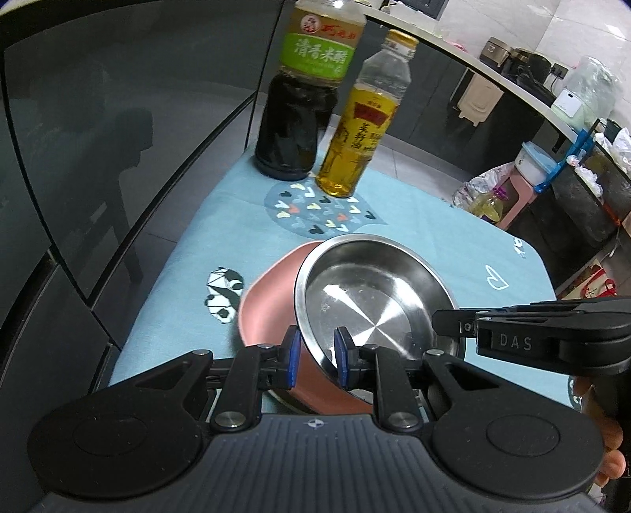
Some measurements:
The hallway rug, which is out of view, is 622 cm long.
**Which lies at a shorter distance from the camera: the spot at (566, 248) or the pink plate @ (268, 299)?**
pink plate @ (268, 299)

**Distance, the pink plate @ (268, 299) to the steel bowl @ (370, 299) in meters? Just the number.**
0.080

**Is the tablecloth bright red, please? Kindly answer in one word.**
No

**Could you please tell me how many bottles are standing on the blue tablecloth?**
Two bottles

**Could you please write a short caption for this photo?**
Robot gripper above a kitchen table

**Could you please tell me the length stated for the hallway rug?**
622 cm

